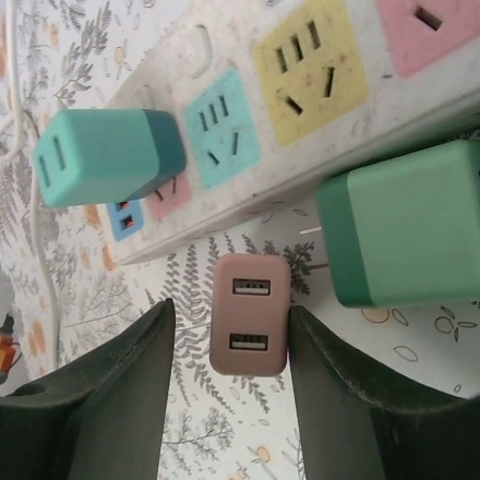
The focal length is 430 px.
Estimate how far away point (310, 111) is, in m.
0.123
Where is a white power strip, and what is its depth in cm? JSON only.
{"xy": [310, 98], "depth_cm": 12.2}
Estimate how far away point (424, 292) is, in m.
0.112
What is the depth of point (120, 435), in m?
0.080
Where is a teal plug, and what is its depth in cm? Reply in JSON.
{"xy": [96, 155], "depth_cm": 14.7}
